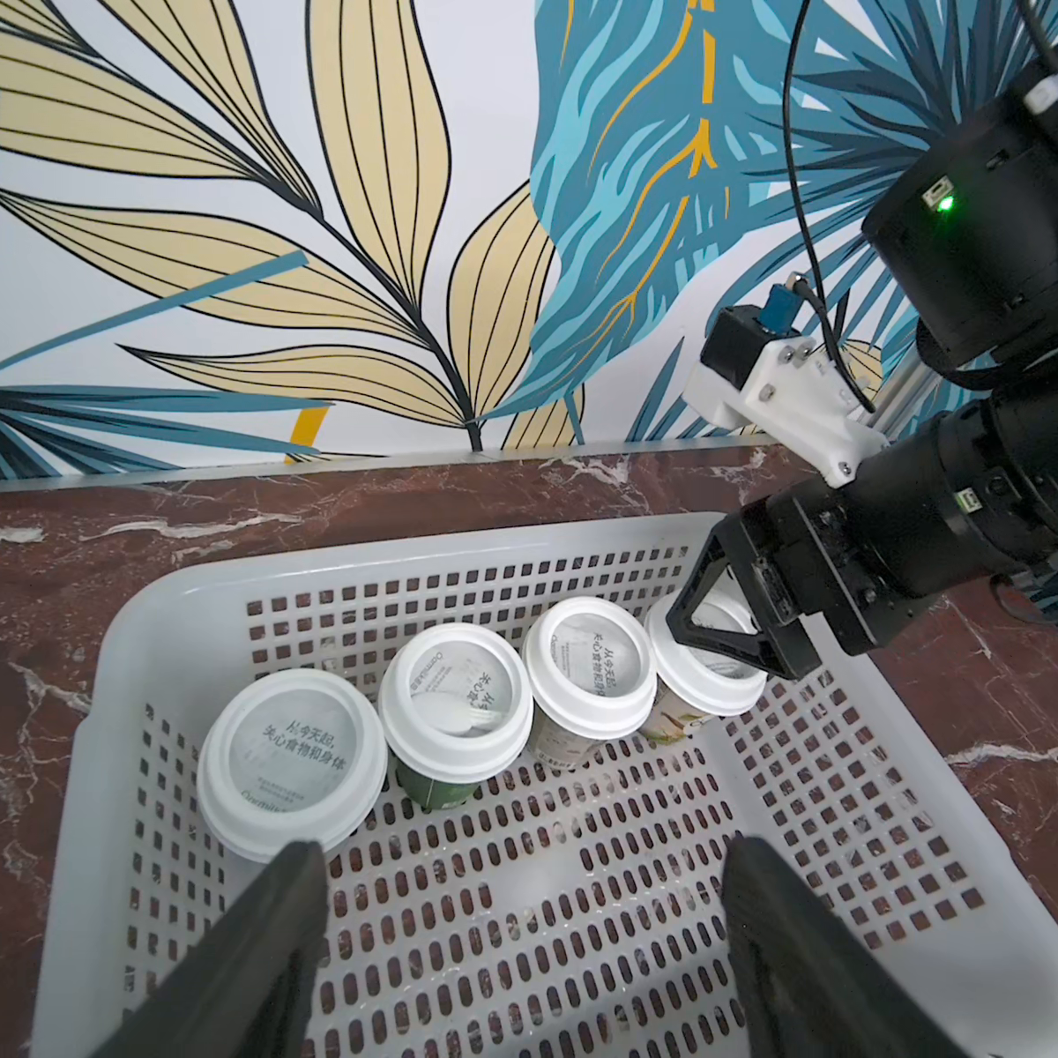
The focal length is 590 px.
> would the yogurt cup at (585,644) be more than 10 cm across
No.
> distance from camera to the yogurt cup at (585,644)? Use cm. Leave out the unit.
31.8
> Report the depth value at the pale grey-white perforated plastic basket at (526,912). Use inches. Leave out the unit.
11.5
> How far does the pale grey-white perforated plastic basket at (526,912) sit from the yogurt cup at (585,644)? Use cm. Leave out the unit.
12.5
